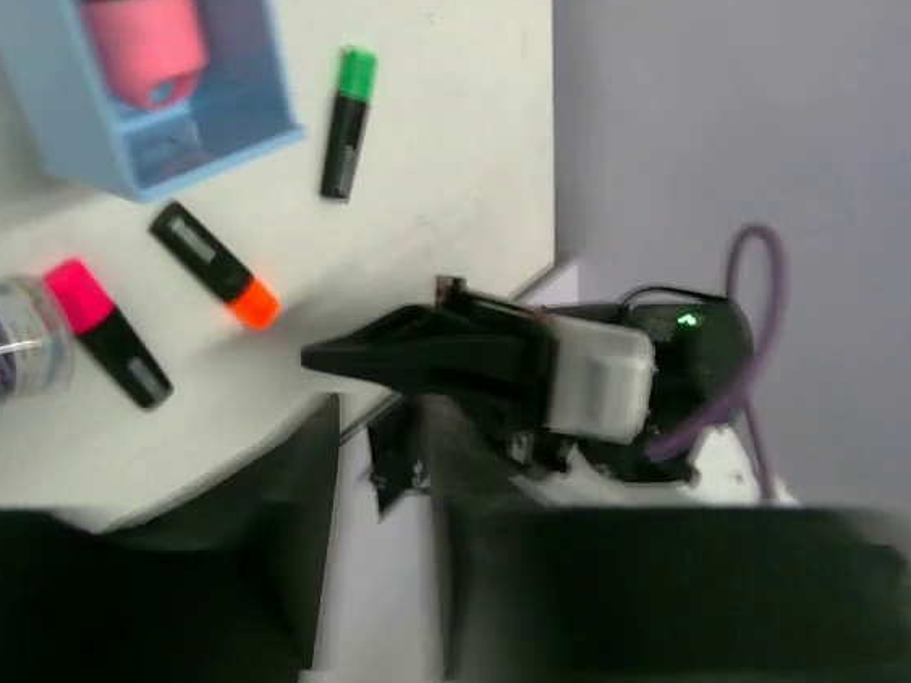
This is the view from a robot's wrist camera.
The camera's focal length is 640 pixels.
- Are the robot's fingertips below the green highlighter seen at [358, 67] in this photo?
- Yes.
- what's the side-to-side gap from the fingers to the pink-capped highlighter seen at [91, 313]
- Around 6.5 inches left.
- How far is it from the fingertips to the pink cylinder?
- approx 6.6 inches
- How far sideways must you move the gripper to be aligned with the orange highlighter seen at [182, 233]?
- 5.1 inches left, roughly.
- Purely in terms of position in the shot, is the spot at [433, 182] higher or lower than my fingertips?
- In the shot, the spot at [433, 182] appears higher than the fingertips.
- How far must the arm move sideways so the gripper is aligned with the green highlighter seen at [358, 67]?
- Something like 1.2 inches left.
